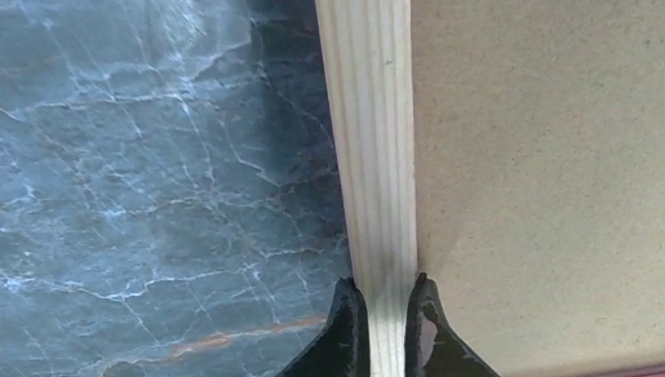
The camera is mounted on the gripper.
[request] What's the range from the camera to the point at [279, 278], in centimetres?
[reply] About 16.2cm
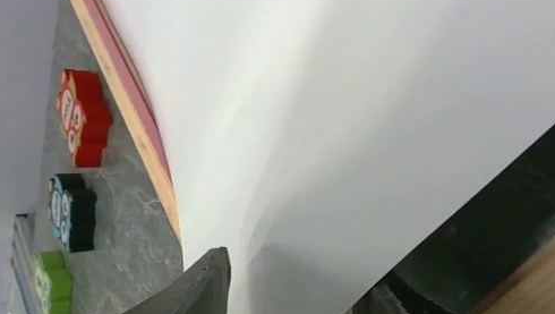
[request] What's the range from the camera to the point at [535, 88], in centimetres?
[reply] About 10.8cm
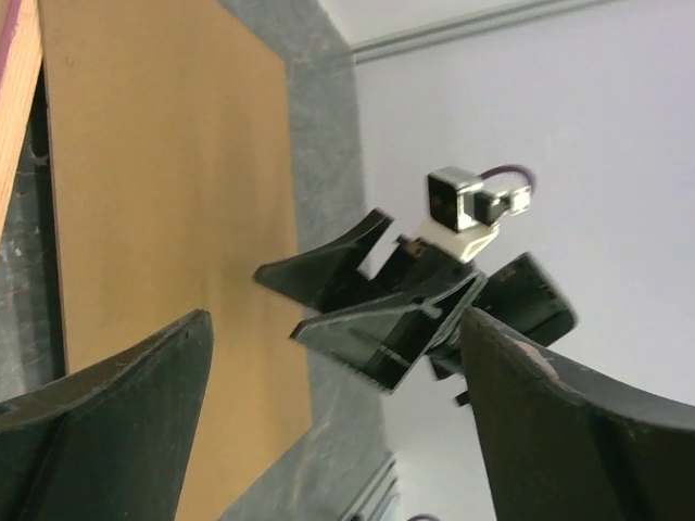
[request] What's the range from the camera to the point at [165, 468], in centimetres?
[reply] About 10.9cm
